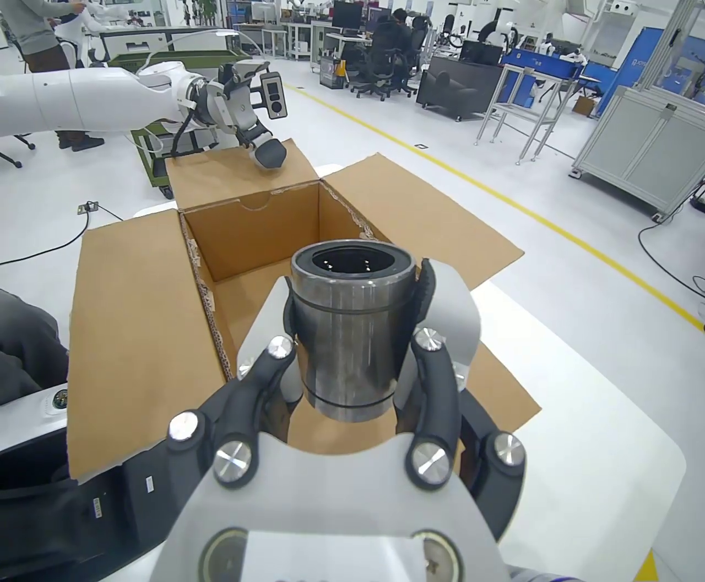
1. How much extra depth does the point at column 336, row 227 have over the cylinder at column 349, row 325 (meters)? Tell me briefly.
Roughly 0.36 m.
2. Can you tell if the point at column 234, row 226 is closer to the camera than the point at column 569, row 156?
yep
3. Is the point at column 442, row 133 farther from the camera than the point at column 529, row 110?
yep
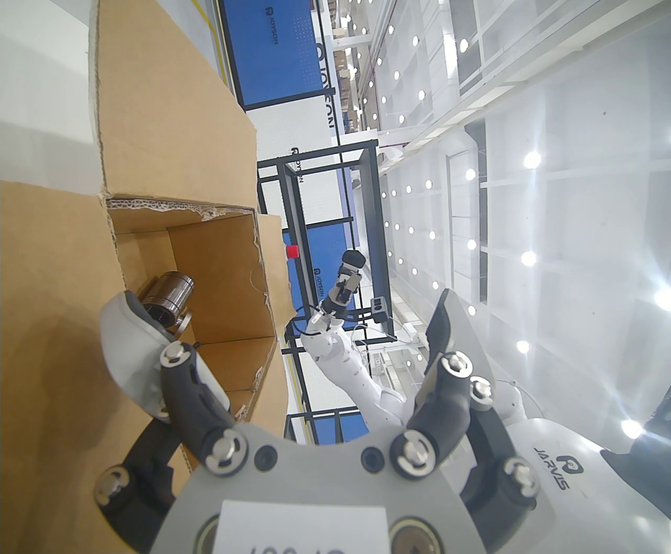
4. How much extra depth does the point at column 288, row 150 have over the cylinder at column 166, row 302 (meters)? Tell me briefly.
Roughly 2.56 m.
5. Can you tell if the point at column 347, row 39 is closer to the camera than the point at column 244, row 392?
nope
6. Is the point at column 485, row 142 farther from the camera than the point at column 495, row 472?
yep
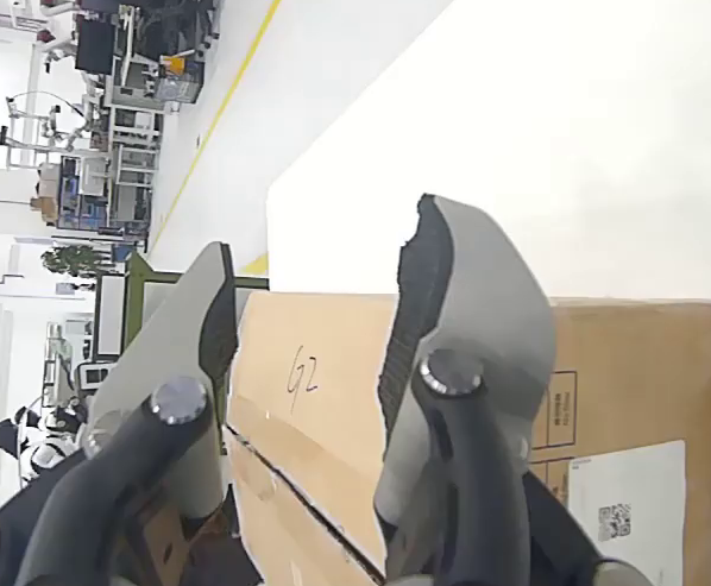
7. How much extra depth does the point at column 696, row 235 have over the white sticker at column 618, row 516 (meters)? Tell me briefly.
Roughly 0.04 m.
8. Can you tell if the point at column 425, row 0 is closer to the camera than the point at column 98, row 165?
yep
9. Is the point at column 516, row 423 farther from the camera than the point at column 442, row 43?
nope
